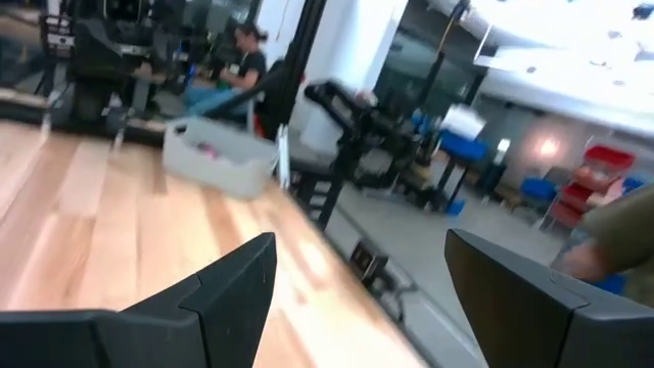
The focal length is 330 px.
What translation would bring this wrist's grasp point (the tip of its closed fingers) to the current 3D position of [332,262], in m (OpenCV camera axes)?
(-0.007, 0.095, 0.394)

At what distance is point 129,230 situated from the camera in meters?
0.40

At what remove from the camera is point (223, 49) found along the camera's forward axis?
2.13m

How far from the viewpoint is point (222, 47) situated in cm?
212.2

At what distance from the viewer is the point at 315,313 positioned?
15.07 inches

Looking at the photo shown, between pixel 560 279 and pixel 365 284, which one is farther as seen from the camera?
pixel 365 284

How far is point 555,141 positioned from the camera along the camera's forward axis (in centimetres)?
426.6

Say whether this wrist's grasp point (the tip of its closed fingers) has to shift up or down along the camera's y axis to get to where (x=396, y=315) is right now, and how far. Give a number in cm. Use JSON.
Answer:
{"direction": "down", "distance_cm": 14.9}

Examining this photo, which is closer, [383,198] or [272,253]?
[272,253]

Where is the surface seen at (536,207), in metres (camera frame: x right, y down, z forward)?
(2.762, 0.264, 4.386)

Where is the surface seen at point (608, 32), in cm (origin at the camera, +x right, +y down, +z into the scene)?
(296.3, -165.1, 348.7)

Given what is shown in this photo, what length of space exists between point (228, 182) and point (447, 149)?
3.74m

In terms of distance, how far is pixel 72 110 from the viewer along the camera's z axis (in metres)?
0.61

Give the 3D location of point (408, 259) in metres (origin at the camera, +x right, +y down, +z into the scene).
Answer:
(0.627, 0.579, 2.661)

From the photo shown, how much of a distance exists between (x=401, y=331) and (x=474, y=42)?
4985mm

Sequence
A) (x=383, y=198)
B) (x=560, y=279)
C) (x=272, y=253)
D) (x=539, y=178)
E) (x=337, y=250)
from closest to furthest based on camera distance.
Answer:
(x=560, y=279), (x=272, y=253), (x=337, y=250), (x=383, y=198), (x=539, y=178)

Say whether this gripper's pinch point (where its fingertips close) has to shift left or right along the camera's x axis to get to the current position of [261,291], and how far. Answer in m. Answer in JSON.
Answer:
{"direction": "left", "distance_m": 0.029}

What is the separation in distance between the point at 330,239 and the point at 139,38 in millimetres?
425

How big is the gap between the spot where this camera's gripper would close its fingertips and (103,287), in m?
0.31

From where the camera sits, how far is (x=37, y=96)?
685mm

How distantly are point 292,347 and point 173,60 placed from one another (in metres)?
0.44

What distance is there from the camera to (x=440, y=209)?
158.11 inches

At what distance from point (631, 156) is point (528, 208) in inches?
47.97

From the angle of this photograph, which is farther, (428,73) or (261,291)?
(428,73)

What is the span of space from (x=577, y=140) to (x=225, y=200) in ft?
16.10

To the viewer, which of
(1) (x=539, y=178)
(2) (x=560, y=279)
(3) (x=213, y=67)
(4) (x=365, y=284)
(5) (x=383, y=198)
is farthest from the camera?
(1) (x=539, y=178)

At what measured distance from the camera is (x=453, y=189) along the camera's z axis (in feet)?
13.07
